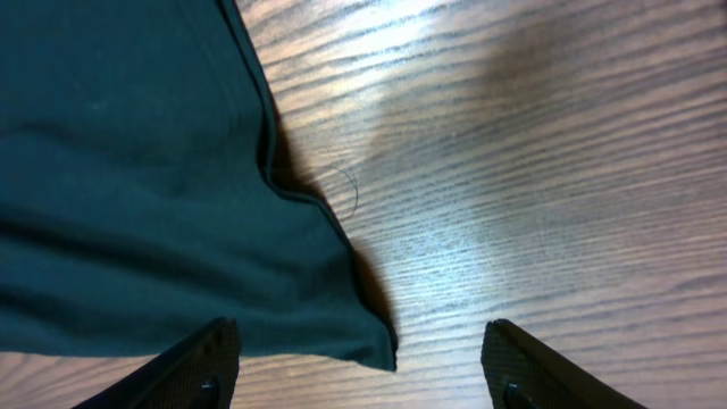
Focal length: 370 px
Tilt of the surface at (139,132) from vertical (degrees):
88 degrees
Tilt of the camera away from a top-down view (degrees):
30 degrees
